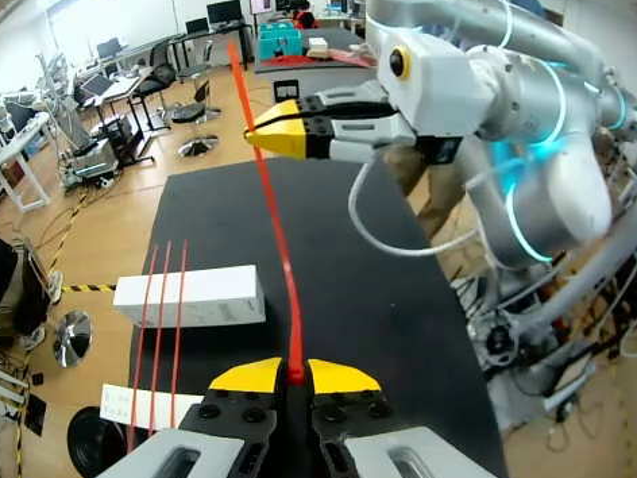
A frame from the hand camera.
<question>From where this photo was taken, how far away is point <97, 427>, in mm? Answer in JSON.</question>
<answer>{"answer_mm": 488}</answer>
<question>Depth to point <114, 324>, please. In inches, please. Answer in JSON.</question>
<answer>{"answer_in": 49.3}</answer>
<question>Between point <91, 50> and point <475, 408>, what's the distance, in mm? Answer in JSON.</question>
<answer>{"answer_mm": 6608}</answer>
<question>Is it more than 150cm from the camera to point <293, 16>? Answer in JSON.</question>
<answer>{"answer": true}</answer>
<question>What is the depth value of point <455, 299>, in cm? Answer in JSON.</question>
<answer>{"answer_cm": 56.1}</answer>
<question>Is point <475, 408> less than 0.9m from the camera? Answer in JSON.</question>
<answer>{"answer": true}</answer>
